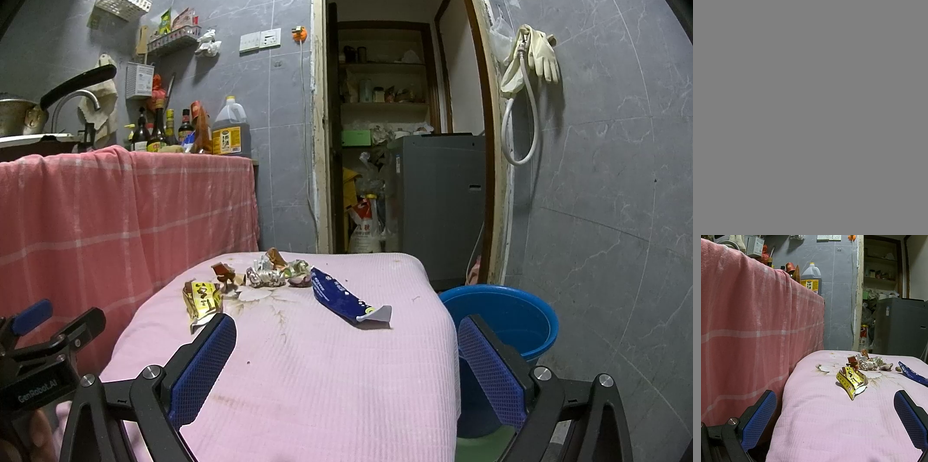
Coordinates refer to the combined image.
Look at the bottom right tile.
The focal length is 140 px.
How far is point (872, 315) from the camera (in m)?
1.818
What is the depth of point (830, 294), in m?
0.874
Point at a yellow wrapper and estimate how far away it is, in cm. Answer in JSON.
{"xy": [852, 380], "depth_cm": 29.5}
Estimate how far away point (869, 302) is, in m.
1.807
